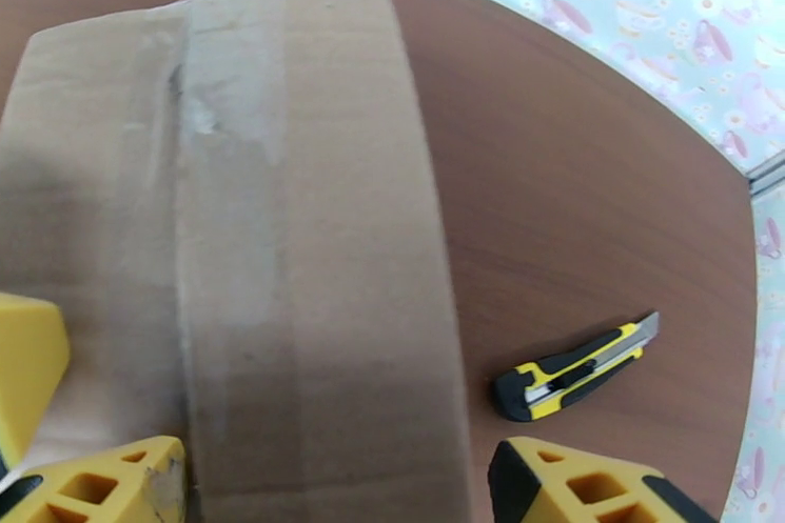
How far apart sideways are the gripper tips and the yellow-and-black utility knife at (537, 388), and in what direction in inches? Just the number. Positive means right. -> 4.7
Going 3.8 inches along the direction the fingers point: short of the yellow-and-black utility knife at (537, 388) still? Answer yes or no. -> Yes.
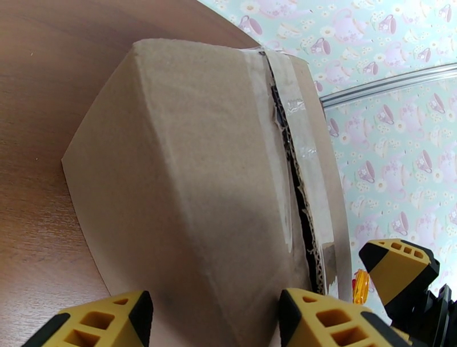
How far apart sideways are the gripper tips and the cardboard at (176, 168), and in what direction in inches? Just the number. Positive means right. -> -0.5
